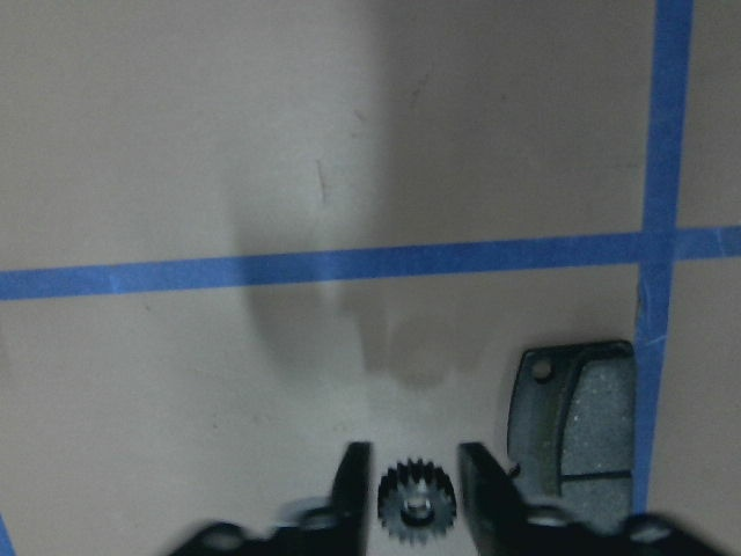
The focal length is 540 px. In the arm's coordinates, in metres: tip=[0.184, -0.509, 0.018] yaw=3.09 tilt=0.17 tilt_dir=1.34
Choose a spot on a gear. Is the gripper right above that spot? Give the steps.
Gear: pixel (415, 491)
Going straight down, the gripper lands at: (415, 467)
Offset right in the image ~ -0.001 m
Offset up in the image ~ -0.005 m
Image right, in the arm's axes = (cos(yaw), sin(yaw)) = (cos(3.09), sin(3.09)) = (-0.999, 0.052)
Image up, in the arm's axes = (-sin(yaw), cos(yaw)) = (-0.052, -0.999)
Move = offset right * image right + offset up * image up = -0.001 * (-0.999, 0.052) + (-0.005) * (-0.052, -0.999) = (0.001, 0.005) m
New position = tip + move = (0.184, -0.509) + (0.001, 0.005) = (0.185, -0.504) m
Distance to move = sqrt(0.001**2 + 0.005**2) = 0.005 m
Lined up (within 0.02 m)? 0.005 < 0.02, so yes
